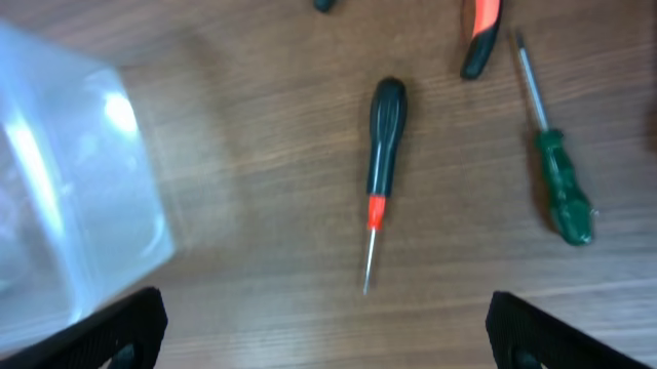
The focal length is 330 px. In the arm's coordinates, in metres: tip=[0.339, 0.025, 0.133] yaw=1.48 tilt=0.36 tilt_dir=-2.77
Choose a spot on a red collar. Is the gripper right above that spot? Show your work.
Red collar: at (376, 212)
Spot straight below the gripper: (360, 210)
Offset right in the picture ≈ 0.012 m
Offset up in the picture ≈ 0.002 m
Picture right, in the arm's axes = (cos(yaw), sin(yaw)) = (cos(1.48), sin(1.48)) = (0.091, 0.996)
Picture up, in the arm's axes = (-sin(yaw), cos(yaw)) = (-0.996, 0.091)
Move = offset right × picture right + offset up × picture up = 0.012 × (0.091, 0.996) + 0.002 × (-0.996, 0.091) = (-0.001, 0.012) m
Goal = tip + move = (0.339, 0.025) + (-0.001, 0.012) = (0.338, 0.037) m
Distance to move = √((-0.001)² + 0.012²) = 0.012 m
Lined up (within 0.02 m)? 0.012 < 0.02, so yes
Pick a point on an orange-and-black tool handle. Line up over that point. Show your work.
Orange-and-black tool handle: at (477, 30)
Spot straight below the gripper: (360, 210)
Offset right in the picture ≈ 0.070 m
Offset up in the picture ≈ 0.116 m
Picture right, in the arm's axes = (cos(yaw), sin(yaw)) = (cos(1.48), sin(1.48)) = (0.091, 0.996)
Picture up, in the arm's axes = (-sin(yaw), cos(yaw)) = (-0.996, 0.091)
Move = offset right × picture right + offset up × picture up = 0.070 × (0.091, 0.996) + 0.116 × (-0.996, 0.091) = (-0.109, 0.080) m
Goal = tip + move = (0.339, 0.025) + (-0.109, 0.080) = (0.230, 0.105) m
Distance to move = √((-0.109)² + 0.080²) = 0.135 m
Already lined up (within 0.02 m)? 0.135 ≥ 0.02, so no
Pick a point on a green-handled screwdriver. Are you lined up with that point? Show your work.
Green-handled screwdriver: at (559, 195)
Spot straight below the gripper: (360, 210)
Offset right in the picture ≈ 0.122 m
Offset up in the picture ≈ 0.017 m
Picture right, in the arm's axes = (cos(yaw), sin(yaw)) = (cos(1.48), sin(1.48)) = (0.091, 0.996)
Picture up, in the arm's axes = (-sin(yaw), cos(yaw)) = (-0.996, 0.091)
Move = offset right × picture right + offset up × picture up = 0.122 × (0.091, 0.996) + 0.017 × (-0.996, 0.091) = (-0.006, 0.123) m
Goal = tip + move = (0.339, 0.025) + (-0.006, 0.123) = (0.333, 0.148) m
Distance to move = √((-0.006)² + 0.123²) = 0.123 m
Lined up (within 0.02 m)? 0.123 ≥ 0.02, so no
